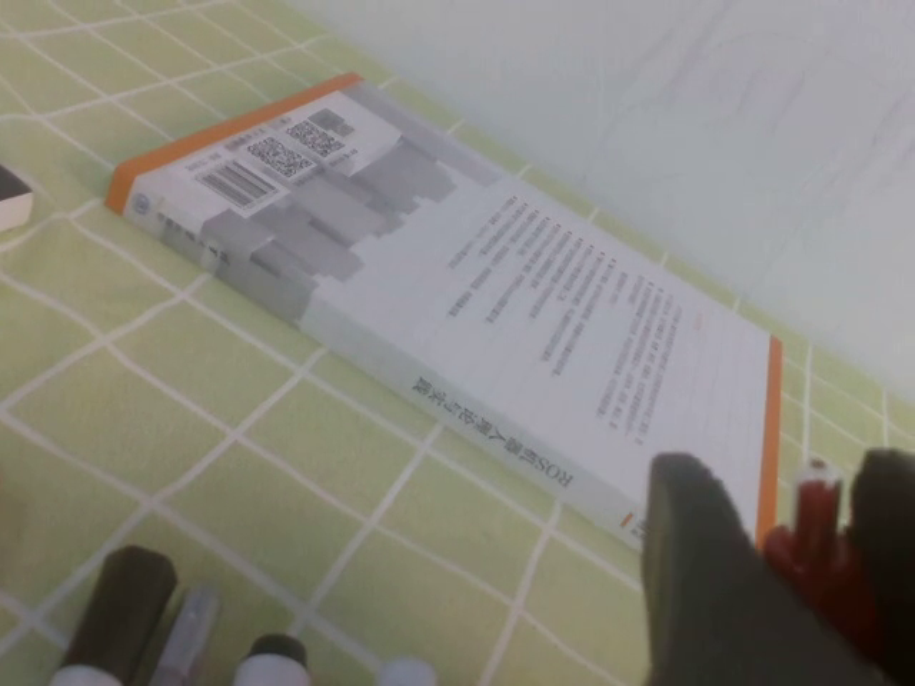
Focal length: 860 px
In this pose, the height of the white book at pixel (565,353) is 1.7 cm.
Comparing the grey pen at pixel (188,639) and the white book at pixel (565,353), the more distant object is the white book.
